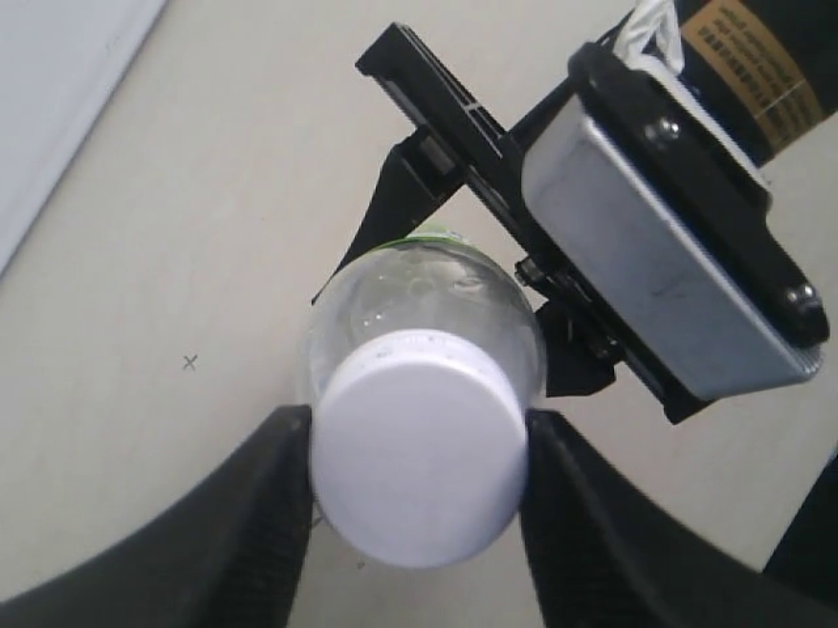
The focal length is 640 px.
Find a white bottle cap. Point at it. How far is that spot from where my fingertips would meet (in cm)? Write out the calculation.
Where the fingertips would meet: pixel (425, 456), depth ≈ 12.0 cm
White bottle cap: pixel (420, 432), depth ≈ 10.3 cm
Ahead = object depth - fingertip depth = 10.3 - 12.0 = -1.7 cm
Right of the fingertips ≈ -0.1 cm
Down from the fingertips ≈ -0.8 cm
Distance = sqrt(ahead^2 + right^2 + down^2) = sqrt((-1.7)^2 + (-0.1)^2 + (-0.8)^2) = 1.9 cm
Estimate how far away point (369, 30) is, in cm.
32.8
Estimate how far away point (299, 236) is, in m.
0.325
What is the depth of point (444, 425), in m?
0.102
